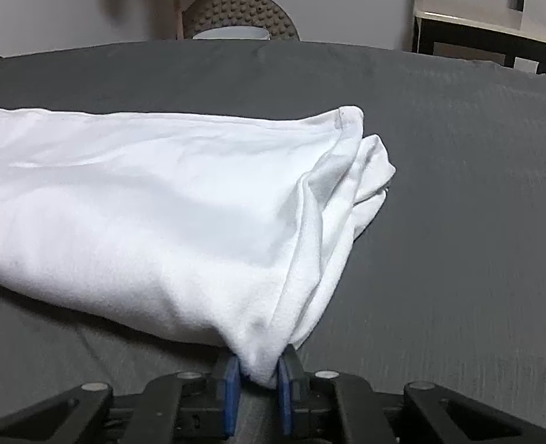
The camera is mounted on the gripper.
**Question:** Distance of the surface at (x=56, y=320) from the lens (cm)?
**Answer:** ~17.2 centimetres

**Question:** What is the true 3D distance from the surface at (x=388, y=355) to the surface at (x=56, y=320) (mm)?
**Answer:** ~141 millimetres

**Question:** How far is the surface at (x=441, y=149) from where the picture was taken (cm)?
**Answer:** ~27.7 centimetres

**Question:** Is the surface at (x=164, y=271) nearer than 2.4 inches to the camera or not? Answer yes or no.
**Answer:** no

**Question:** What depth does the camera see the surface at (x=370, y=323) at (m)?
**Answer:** ~0.170 metres

